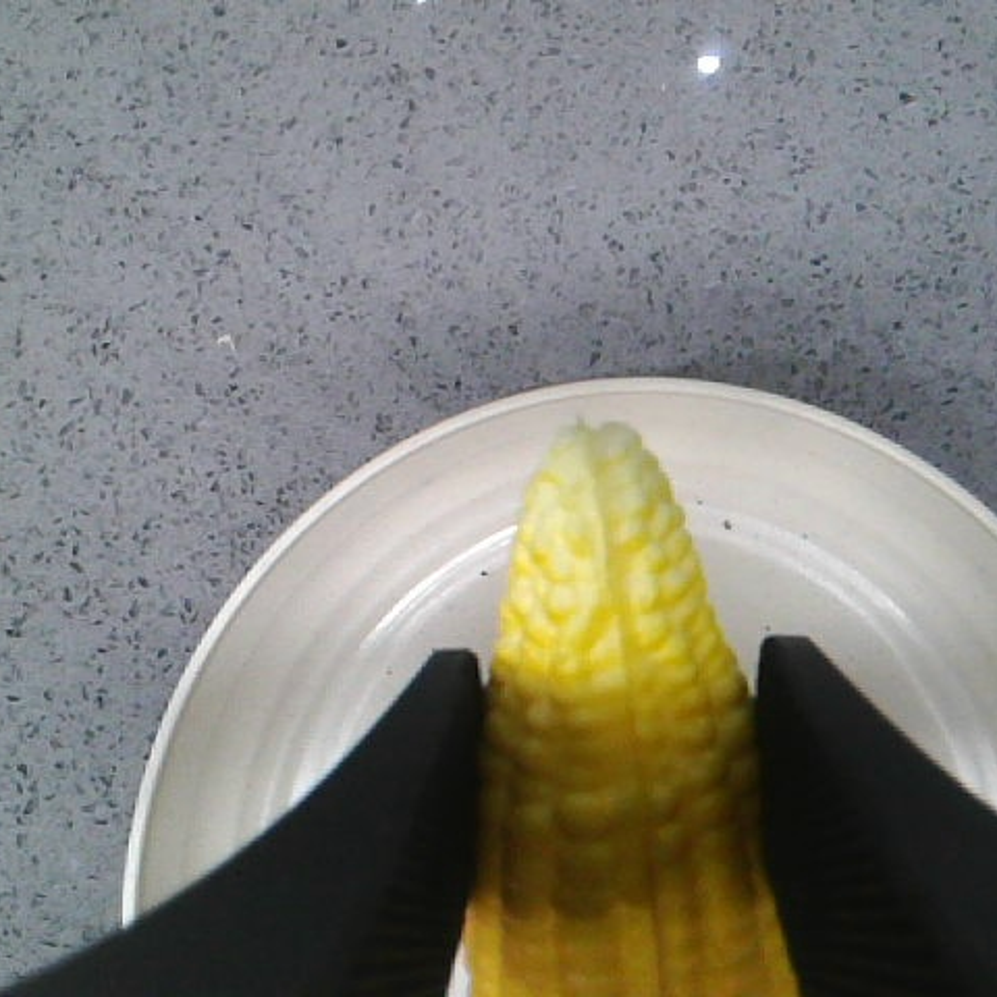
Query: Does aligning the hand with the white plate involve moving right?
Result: yes
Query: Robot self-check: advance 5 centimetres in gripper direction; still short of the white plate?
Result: yes
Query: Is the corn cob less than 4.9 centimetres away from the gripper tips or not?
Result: yes
